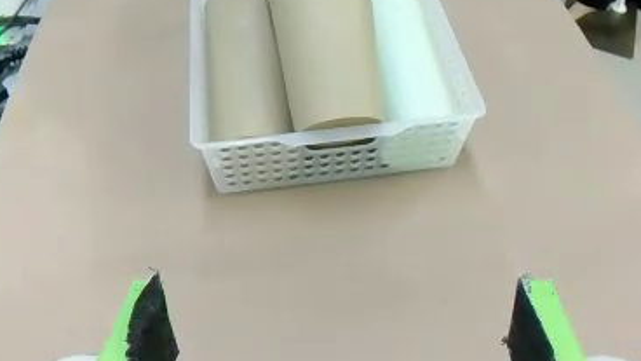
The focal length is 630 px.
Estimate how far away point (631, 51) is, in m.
2.029
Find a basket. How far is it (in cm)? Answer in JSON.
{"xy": [291, 159], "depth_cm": 45.9}
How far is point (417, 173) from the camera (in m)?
0.503
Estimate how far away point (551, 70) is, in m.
0.599
